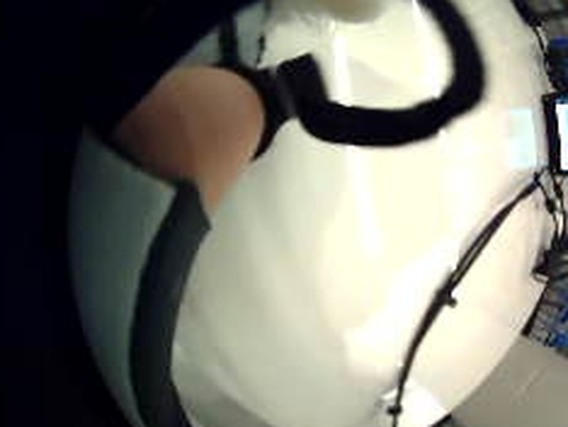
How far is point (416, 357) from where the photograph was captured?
0.440 ft

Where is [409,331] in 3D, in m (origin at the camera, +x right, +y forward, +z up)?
(0.093, 0.125, -0.103)

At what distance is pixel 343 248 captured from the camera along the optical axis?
0.116 meters

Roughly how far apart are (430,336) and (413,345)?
23mm

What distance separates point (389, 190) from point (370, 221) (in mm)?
23

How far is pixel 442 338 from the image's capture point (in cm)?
13.0

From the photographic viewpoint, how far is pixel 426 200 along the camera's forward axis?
0.356ft

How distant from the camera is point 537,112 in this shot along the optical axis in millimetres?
76

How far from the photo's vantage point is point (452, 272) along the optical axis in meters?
0.117

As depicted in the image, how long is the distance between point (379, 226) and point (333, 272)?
4.1 cm

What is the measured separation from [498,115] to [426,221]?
14.0 centimetres

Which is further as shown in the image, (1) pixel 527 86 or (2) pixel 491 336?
(2) pixel 491 336

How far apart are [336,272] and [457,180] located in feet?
0.373

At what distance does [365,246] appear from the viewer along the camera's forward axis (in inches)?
4.54

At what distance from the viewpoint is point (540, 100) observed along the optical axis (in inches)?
2.77

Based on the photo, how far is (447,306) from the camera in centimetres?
12.3

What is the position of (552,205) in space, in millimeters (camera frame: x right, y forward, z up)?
(304, 73, 12)

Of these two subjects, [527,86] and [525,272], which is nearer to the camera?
[527,86]

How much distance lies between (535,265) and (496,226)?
18.4 centimetres

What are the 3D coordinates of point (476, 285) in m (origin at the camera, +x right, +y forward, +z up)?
(0.180, 0.120, -0.078)
